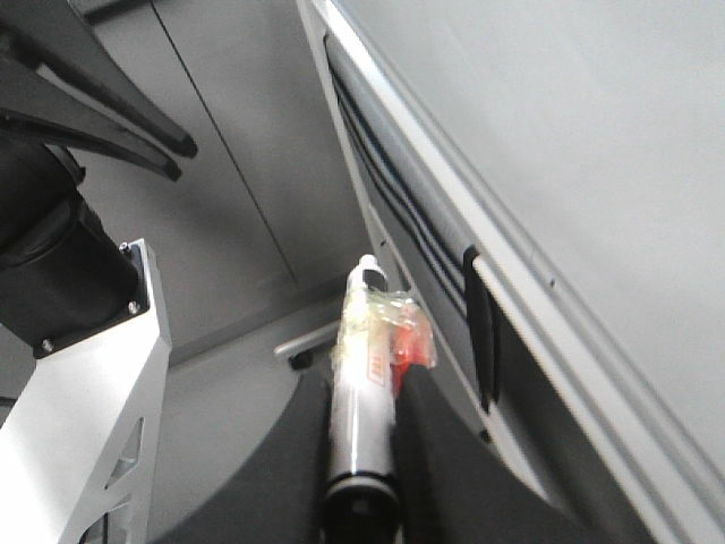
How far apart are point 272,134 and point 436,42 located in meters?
0.649

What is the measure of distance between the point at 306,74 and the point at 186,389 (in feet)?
2.606

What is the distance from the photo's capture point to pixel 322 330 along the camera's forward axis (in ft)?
4.117

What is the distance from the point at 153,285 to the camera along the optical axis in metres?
0.462

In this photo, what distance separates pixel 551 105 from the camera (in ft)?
0.713

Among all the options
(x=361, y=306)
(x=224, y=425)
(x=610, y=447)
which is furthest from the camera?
(x=224, y=425)

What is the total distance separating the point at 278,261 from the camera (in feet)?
3.797

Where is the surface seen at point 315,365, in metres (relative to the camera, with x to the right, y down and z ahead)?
(-0.117, 0.238, 1.256)

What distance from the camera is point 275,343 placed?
131.0cm

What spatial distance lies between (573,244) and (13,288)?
35.8 cm

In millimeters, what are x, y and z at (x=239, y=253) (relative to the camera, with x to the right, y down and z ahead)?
(-254, -14, 1105)

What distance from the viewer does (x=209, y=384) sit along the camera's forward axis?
50.43 inches

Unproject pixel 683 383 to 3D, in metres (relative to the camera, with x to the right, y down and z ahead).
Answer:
(0.122, 0.047, 0.215)

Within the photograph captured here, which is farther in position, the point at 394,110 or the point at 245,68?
the point at 245,68

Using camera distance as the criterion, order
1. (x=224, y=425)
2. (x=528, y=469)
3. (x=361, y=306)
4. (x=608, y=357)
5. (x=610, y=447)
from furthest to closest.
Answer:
(x=224, y=425), (x=528, y=469), (x=610, y=447), (x=608, y=357), (x=361, y=306)

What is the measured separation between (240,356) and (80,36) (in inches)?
46.42

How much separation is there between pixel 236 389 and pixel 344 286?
1.109ft

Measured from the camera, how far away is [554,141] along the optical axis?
0.744 ft

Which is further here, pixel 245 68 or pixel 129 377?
pixel 245 68

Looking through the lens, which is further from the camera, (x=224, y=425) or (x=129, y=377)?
(x=224, y=425)

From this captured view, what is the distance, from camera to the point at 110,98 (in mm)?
190

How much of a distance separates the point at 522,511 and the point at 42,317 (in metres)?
0.428

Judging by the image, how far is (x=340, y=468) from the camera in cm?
8.8
